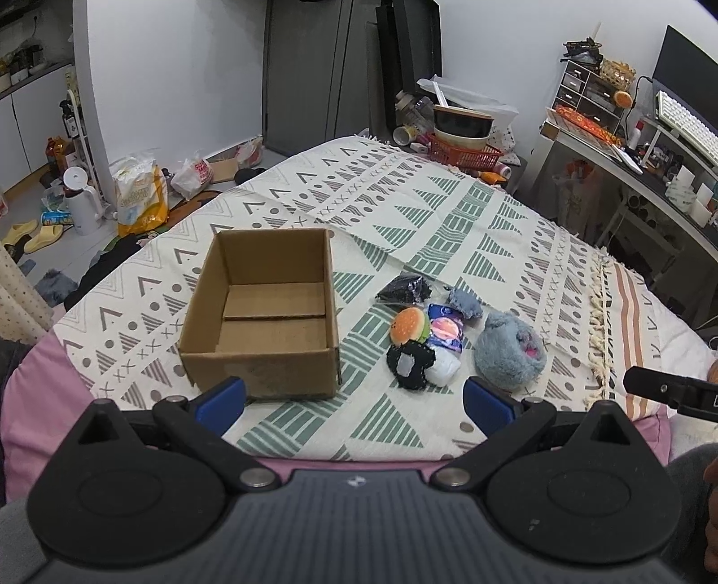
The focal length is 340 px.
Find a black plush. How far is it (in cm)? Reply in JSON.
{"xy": [410, 362], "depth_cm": 36.4}
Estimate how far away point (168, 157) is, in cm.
124.6
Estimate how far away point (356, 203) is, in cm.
63.6
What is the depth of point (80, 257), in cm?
102.5
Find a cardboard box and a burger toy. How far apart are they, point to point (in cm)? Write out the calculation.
Cardboard box: pixel (264, 310), depth ≈ 44.0 cm
Burger toy: pixel (408, 324), depth ≈ 40.1 cm
Gap in the image plane ≈ 18.7 cm
Depth gap = 44.0 - 40.1 = 3.9 cm
Total distance = √(gap in the image plane² + depth gap²) = √(18.7² + 3.9²) = 19.1 cm
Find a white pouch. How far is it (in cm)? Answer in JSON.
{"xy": [444, 365], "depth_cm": 37.4}
